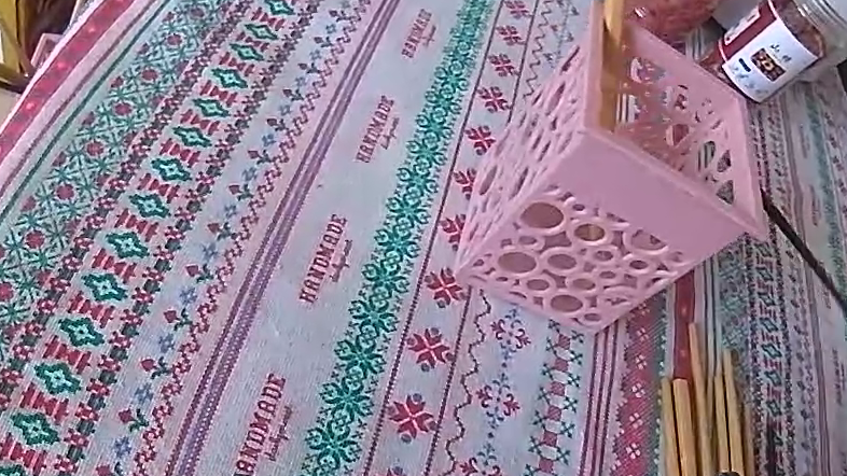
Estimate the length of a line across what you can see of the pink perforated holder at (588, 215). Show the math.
Actual size ~ 11.8 cm
Edges: (549, 318), (705, 71)
Size in the image = sqrt((705 - 549)**2 + (318 - 71)**2) = 292 px
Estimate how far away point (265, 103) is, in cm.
25.5
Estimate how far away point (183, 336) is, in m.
0.202
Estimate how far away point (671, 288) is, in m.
0.329
